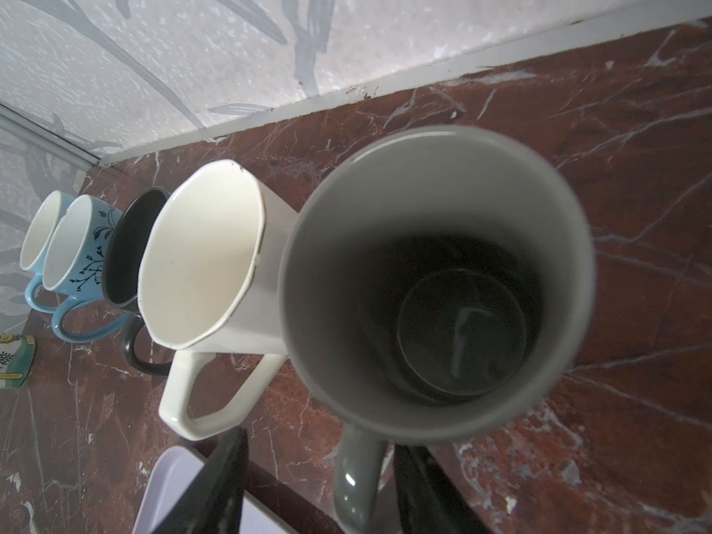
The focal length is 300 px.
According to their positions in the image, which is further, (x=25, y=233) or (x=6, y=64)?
(x=25, y=233)

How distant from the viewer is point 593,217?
0.171m

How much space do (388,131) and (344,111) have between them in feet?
0.178

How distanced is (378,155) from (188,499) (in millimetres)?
98

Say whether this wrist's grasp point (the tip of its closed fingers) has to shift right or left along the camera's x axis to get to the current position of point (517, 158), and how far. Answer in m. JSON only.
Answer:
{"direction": "right", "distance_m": 0.052}

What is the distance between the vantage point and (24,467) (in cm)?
34.6

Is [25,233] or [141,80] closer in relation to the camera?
[141,80]

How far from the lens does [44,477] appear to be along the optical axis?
320mm

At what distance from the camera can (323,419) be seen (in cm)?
19.8

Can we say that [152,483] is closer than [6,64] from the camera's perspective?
Yes

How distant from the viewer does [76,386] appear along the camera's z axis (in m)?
0.345

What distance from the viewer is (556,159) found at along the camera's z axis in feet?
0.612

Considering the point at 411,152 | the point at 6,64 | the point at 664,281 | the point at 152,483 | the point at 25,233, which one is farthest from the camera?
the point at 25,233

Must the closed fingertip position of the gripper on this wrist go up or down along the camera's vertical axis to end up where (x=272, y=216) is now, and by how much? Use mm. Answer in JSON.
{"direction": "up", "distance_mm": 70}

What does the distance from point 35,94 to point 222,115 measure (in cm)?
34.0

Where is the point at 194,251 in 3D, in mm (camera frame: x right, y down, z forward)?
(-91, -8, 157)

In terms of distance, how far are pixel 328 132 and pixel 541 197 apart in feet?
0.752

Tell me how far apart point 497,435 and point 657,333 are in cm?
8.0

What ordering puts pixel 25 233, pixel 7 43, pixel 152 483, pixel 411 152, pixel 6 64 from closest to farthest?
pixel 411 152
pixel 152 483
pixel 7 43
pixel 6 64
pixel 25 233

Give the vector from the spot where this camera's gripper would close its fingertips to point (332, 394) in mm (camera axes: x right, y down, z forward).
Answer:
(7, -18, -11)

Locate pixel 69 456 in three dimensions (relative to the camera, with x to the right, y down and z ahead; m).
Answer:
(-0.336, 0.209, 0.308)

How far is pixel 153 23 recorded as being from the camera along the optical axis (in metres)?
0.278

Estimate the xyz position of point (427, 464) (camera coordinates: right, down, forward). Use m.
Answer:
(0.017, 0.046, 0.077)

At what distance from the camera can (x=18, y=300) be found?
512mm

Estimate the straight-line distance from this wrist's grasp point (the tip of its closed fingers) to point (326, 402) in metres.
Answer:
0.022

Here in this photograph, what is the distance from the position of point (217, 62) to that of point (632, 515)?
1.417ft

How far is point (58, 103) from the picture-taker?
430 millimetres
